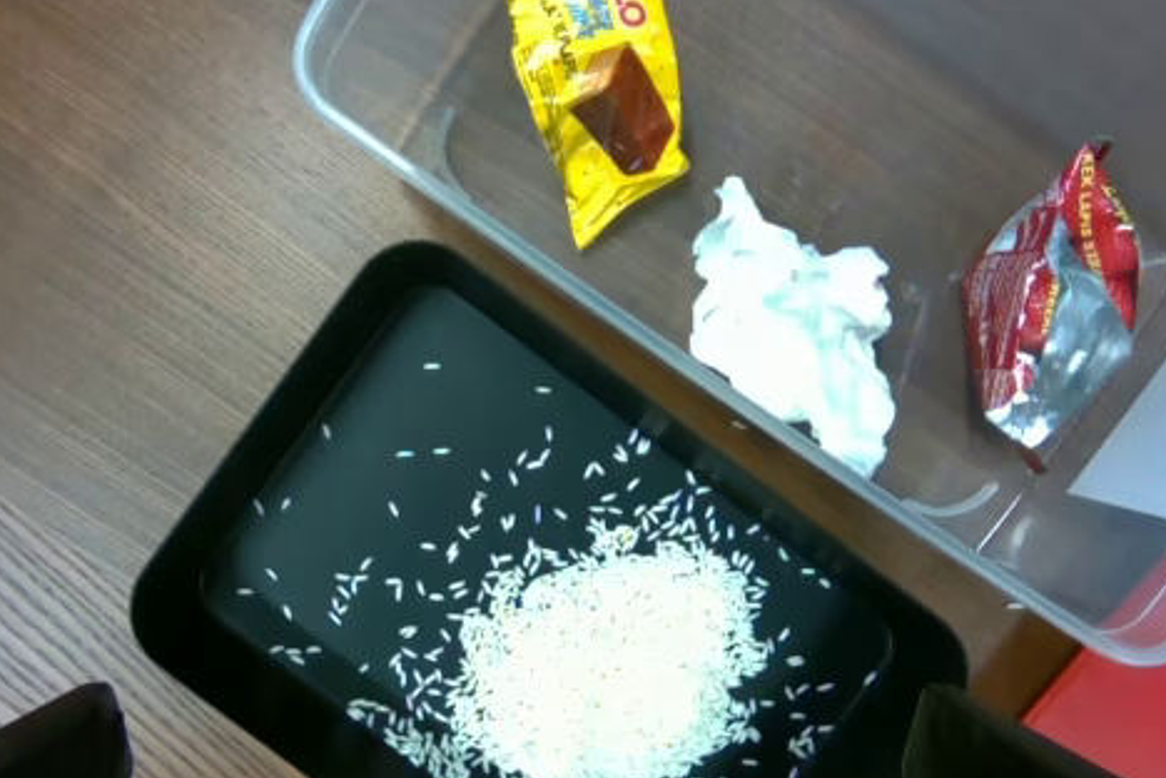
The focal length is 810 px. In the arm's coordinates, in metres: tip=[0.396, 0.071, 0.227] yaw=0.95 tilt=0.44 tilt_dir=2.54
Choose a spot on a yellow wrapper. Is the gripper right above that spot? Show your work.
Yellow wrapper: pixel (591, 38)
Where the gripper would land: (527, 514)
Offset right in the image ≈ 0.020 m
Offset up in the image ≈ 0.167 m
Image right, in the arm's axes = (cos(yaw), sin(yaw)) = (cos(0.95), sin(0.95)) = (0.582, 0.813)
Image up, in the arm's axes = (-sin(yaw), cos(yaw)) = (-0.813, 0.582)
Move = offset right × image right + offset up × image up = 0.020 × (0.582, 0.813) + 0.167 × (-0.813, 0.582) = (-0.124, 0.113) m
Target = tip + move = (0.396, 0.071) + (-0.124, 0.113) = (0.272, 0.184) m
Distance to move = √((-0.124)² + 0.113²) = 0.168 m
Lined up (within 0.02 m)? 0.168 ≥ 0.02, so no
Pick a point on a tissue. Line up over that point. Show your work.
Tissue: pixel (791, 305)
Where the gripper would land: (527, 514)
Offset right in the image ≈ 0.095 m
Offset up in the image ≈ 0.082 m
Image right, in the arm's axes = (cos(yaw), sin(yaw)) = (cos(0.95), sin(0.95)) = (0.582, 0.813)
Image up, in the arm's axes = (-sin(yaw), cos(yaw)) = (-0.813, 0.582)
Move = offset right × image right + offset up × image up = 0.095 × (0.582, 0.813) + 0.082 × (-0.813, 0.582) = (-0.011, 0.125) m
Target = tip + move = (0.396, 0.071) + (-0.011, 0.125) = (0.385, 0.196) m
Distance to move = √((-0.011)² + 0.125²) = 0.125 m
Lined up before moving (within 0.02 m)? 0.125 ≥ 0.02, so no
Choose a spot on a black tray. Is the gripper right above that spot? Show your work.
Black tray: pixel (432, 367)
Where the gripper would land: (527, 514)
Offset right in the image ≈ -0.040 m
Offset up in the image ≈ 0.059 m
Image right, in the arm's axes = (cos(yaw), sin(yaw)) = (cos(0.95), sin(0.95)) = (0.582, 0.813)
Image up, in the arm's axes = (-sin(yaw), cos(yaw)) = (-0.813, 0.582)
Move = offset right × image right + offset up × image up = -0.040 × (0.582, 0.813) + 0.059 × (-0.813, 0.582) = (-0.071, 0.002) m
Target = tip + move = (0.396, 0.071) + (-0.071, 0.002) = (0.325, 0.073) m
Distance to move = √((-0.071)² + 0.002²) = 0.071 m
Lined up (within 0.02 m)? 0.071 ≥ 0.02, so no
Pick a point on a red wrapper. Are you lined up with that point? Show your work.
Red wrapper: pixel (1052, 278)
Where the gripper would land: (527, 514)
Offset right in the image ≈ 0.180 m
Offset up in the image ≈ 0.090 m
Image right, in the arm's axes = (cos(yaw), sin(yaw)) = (cos(0.95), sin(0.95)) = (0.582, 0.813)
Image up, in the arm's axes = (-sin(yaw), cos(yaw)) = (-0.813, 0.582)
Move = offset right × image right + offset up × image up = 0.180 × (0.582, 0.813) + 0.090 × (-0.813, 0.582) = (0.032, 0.199) m
Target = tip + move = (0.396, 0.071) + (0.032, 0.199) = (0.428, 0.270) m
Distance to move = √(0.032² + 0.199²) = 0.202 m
Lined up (within 0.02 m)? 0.202 ≥ 0.02, so no
